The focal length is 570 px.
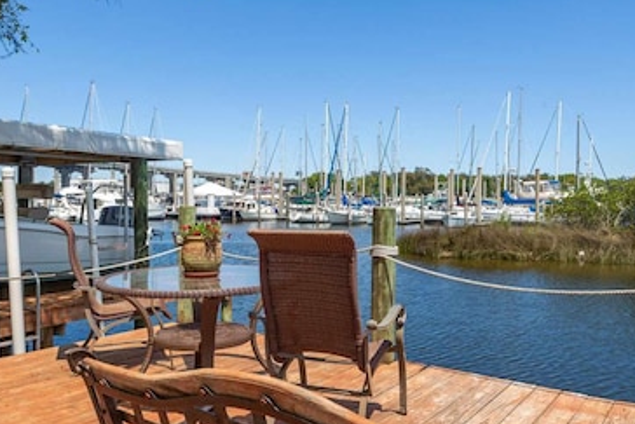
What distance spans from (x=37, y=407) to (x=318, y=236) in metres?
1.98

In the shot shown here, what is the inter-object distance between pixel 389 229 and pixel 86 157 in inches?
245

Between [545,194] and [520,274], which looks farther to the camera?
[545,194]

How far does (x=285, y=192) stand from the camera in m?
52.5

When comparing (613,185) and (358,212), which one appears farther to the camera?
(358,212)

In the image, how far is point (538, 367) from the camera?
26.1 feet

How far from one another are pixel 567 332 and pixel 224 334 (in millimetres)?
8402

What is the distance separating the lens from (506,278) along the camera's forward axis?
16.3 meters

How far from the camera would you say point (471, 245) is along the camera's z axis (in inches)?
837

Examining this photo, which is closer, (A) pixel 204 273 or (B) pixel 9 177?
(A) pixel 204 273

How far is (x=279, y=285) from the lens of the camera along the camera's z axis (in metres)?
2.67

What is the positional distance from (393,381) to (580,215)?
68.4ft

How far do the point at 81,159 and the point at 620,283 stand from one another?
1347 cm

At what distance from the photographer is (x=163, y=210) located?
4128cm

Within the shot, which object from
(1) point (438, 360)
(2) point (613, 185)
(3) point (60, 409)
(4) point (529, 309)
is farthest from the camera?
(2) point (613, 185)

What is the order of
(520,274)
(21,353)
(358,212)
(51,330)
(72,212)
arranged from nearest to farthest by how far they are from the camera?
(21,353) → (51,330) → (520,274) → (72,212) → (358,212)

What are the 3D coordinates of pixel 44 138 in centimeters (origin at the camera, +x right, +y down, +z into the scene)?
(-330, -87, 695)

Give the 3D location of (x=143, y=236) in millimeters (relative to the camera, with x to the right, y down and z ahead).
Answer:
(-2568, 381, 8416)

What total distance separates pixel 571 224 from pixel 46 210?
61.2 ft

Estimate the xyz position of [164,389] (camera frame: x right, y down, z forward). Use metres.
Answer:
(-0.31, 0.36, 1.12)

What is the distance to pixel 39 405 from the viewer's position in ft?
10.4

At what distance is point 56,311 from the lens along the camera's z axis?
6.20 metres

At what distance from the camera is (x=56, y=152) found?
7863 mm
